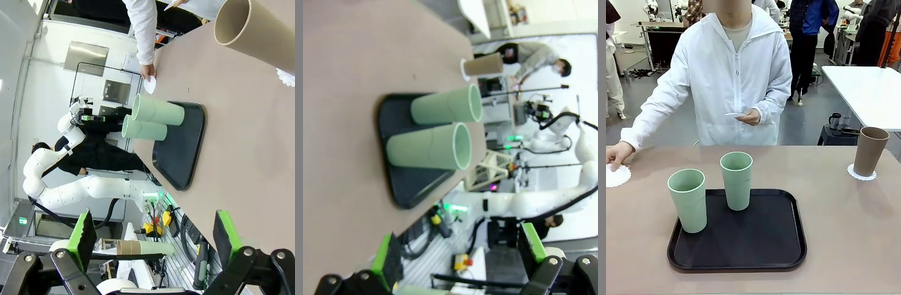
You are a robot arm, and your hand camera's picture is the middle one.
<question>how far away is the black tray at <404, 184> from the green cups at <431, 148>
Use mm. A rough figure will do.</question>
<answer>148 millimeters</answer>
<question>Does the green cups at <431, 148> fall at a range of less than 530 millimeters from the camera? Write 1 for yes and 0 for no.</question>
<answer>1</answer>
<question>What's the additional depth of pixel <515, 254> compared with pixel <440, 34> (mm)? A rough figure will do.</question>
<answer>2463 millimeters</answer>
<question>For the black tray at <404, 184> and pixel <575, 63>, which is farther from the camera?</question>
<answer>pixel <575, 63></answer>
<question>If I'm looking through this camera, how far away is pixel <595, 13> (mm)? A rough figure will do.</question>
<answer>2477 millimeters</answer>
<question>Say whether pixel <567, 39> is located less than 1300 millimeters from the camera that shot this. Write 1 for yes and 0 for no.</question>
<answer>0</answer>
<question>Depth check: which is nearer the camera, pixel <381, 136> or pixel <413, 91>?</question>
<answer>pixel <381, 136></answer>
